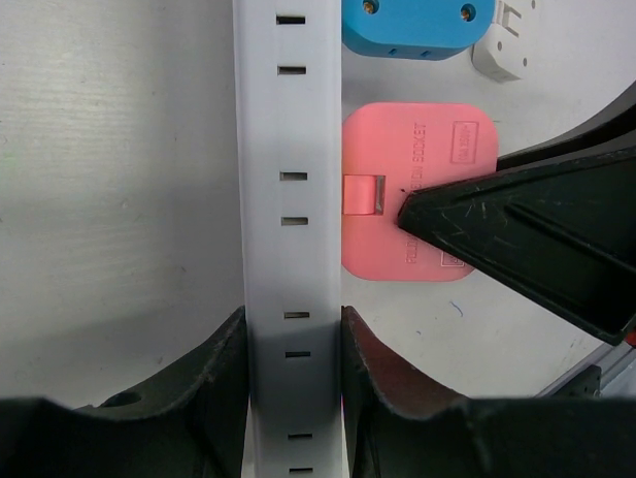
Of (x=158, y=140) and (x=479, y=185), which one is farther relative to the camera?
(x=158, y=140)

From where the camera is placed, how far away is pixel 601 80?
411 millimetres

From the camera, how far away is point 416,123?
143 millimetres

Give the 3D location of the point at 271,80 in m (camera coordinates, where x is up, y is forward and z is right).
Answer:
(0.044, 0.111, -0.013)

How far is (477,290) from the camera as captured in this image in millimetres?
318

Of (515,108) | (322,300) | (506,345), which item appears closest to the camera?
(322,300)

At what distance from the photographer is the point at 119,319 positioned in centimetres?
15.8

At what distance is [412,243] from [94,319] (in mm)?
124

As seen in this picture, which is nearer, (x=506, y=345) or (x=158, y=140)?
(x=158, y=140)

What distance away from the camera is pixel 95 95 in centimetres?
14.4

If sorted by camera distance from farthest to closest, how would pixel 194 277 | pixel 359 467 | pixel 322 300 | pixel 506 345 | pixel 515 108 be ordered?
pixel 506 345
pixel 515 108
pixel 194 277
pixel 322 300
pixel 359 467

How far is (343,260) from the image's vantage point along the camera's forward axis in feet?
0.49

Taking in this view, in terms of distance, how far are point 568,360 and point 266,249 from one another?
48.1cm

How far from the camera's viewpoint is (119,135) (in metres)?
0.15

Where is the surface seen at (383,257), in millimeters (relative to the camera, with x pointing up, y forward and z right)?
(-7, 150, 25)

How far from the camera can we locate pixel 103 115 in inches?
5.74

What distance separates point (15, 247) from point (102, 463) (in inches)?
4.75

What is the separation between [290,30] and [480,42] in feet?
0.68

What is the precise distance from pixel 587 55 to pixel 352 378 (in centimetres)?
43.3

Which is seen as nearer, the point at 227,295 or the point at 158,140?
the point at 158,140

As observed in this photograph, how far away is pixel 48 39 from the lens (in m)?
0.13

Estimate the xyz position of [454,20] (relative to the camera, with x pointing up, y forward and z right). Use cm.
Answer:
(7.7, 14.1, 4.8)

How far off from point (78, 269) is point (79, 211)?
22 millimetres
